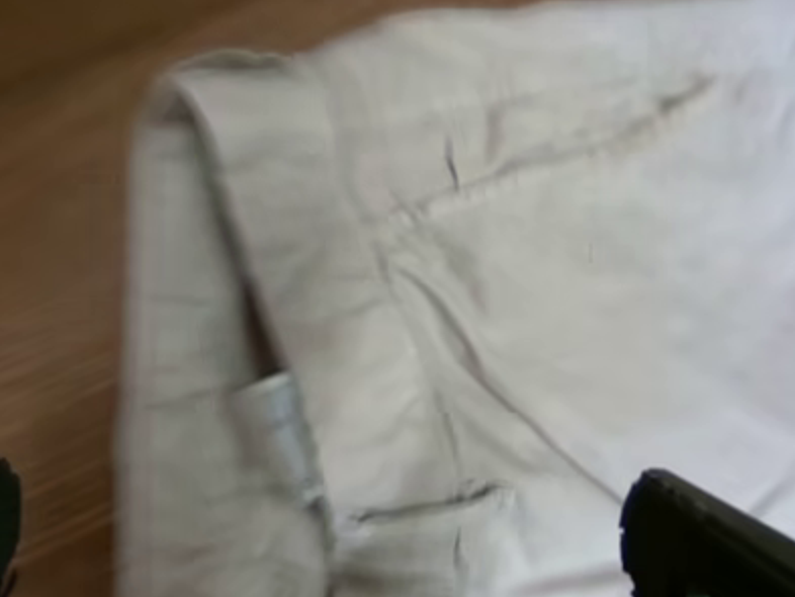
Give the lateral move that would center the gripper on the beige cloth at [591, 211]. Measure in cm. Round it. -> 10 cm right, more or less.
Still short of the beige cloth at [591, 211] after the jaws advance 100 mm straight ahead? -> yep
